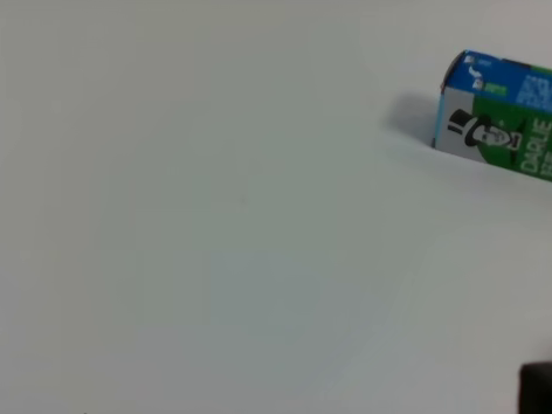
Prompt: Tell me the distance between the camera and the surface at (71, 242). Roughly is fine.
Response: It's about 43 centimeters away.

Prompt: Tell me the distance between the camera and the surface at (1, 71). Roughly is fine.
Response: It's about 56 centimeters away.

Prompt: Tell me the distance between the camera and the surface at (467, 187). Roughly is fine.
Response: It's about 45 centimeters away.

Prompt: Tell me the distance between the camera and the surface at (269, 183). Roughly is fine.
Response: It's about 45 centimeters away.

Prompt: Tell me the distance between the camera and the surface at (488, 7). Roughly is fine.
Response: It's about 59 centimeters away.

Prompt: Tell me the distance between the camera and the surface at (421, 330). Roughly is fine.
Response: It's about 37 centimeters away.

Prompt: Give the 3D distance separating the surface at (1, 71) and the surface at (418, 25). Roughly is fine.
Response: It comes to 33 centimeters.

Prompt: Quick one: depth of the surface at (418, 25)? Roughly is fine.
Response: Close to 57 centimeters.

